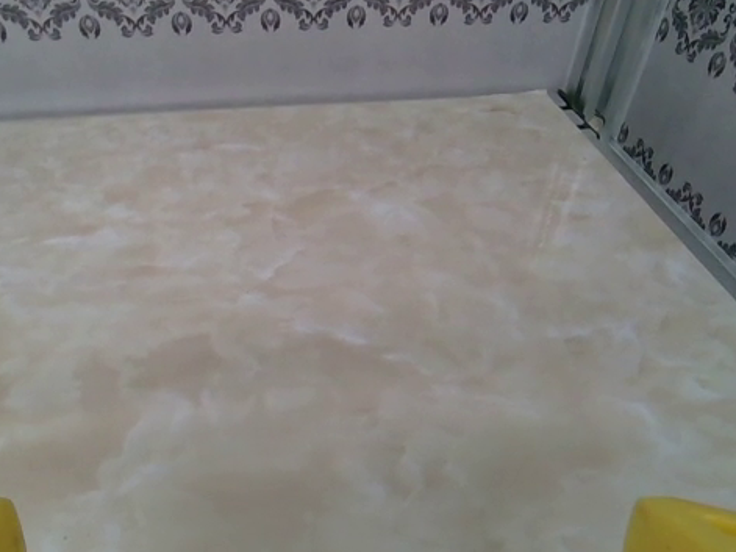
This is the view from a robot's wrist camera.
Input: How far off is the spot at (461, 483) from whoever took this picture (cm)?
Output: 21.3
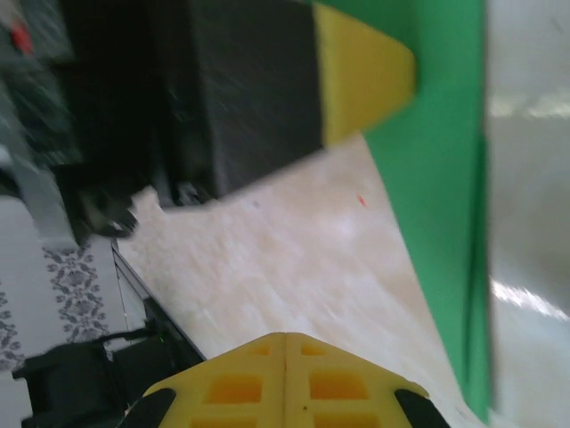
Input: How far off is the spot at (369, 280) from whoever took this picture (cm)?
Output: 14.6
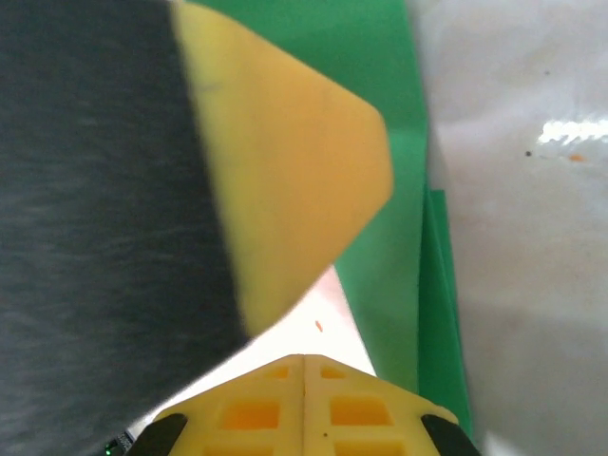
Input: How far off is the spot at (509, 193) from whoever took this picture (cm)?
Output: 7.2
